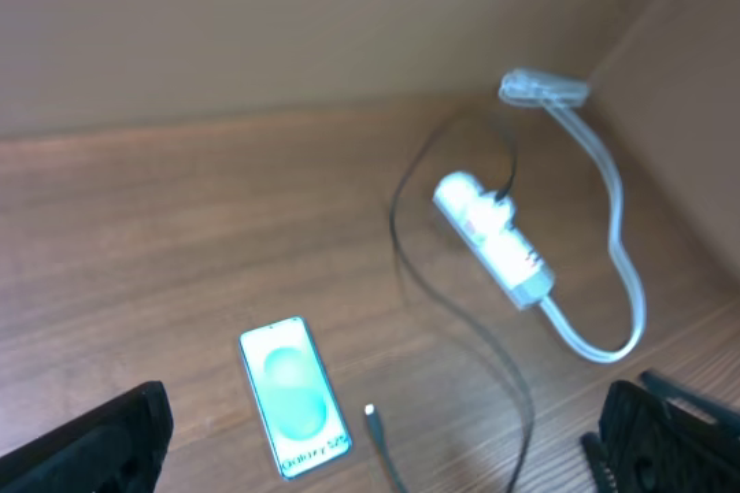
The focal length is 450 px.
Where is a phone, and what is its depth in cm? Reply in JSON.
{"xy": [304, 426], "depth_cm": 43.1}
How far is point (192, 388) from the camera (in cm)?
42.4
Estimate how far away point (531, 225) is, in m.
0.675
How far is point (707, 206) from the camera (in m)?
0.777
